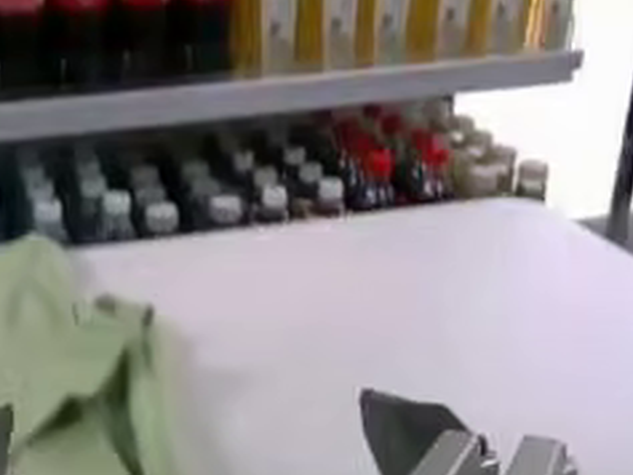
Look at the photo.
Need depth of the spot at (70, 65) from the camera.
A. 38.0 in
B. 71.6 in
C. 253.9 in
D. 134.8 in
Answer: A.
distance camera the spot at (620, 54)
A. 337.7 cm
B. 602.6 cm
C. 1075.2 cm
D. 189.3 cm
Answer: D.
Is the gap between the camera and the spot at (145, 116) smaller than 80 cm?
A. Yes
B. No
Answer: B.
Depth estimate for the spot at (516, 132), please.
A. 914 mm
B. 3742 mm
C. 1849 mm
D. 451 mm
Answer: C.
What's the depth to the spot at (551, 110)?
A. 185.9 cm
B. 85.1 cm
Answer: A.
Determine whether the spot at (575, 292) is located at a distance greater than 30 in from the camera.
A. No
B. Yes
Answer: A.
